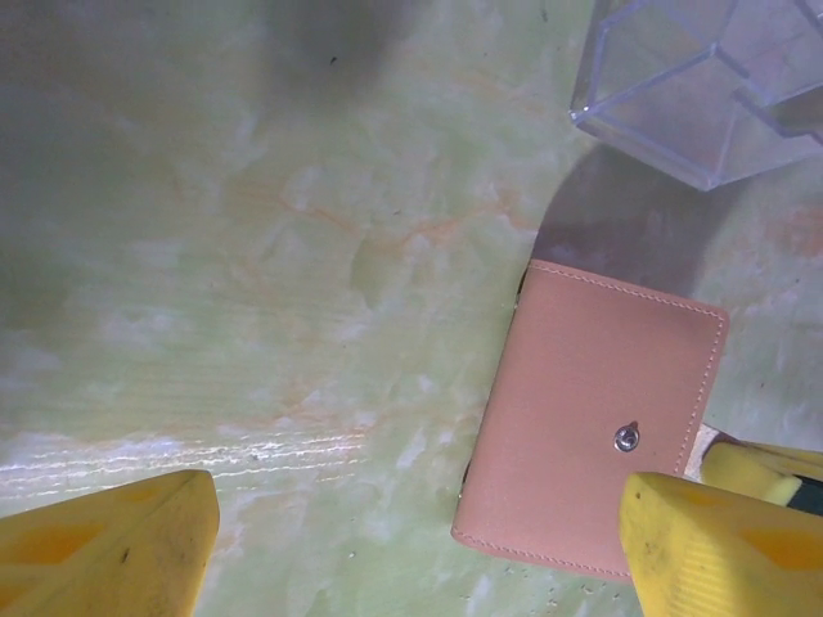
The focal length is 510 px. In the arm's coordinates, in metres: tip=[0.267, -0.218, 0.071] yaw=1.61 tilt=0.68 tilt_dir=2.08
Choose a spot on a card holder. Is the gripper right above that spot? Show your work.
Card holder: pixel (607, 372)
Where the gripper would land: (297, 375)
Offset right in the picture ≈ 0.099 m
Offset up in the picture ≈ -0.010 m
Picture right, in the arm's axes = (cos(yaw), sin(yaw)) = (cos(1.61), sin(1.61)) = (-0.039, 0.999)
Picture up, in the arm's axes = (-sin(yaw), cos(yaw)) = (-0.999, -0.039)
Move = offset right × picture right + offset up × picture up = 0.099 × (-0.039, 0.999) + (-0.010) × (-0.999, -0.039) = (0.006, 0.099) m
Goal = tip + move = (0.267, -0.218) + (0.006, 0.099) = (0.273, -0.119) m
Distance to move = √(0.006² + 0.099²) = 0.099 m
Lined up (within 0.02 m)? 0.099 ≥ 0.02, so no
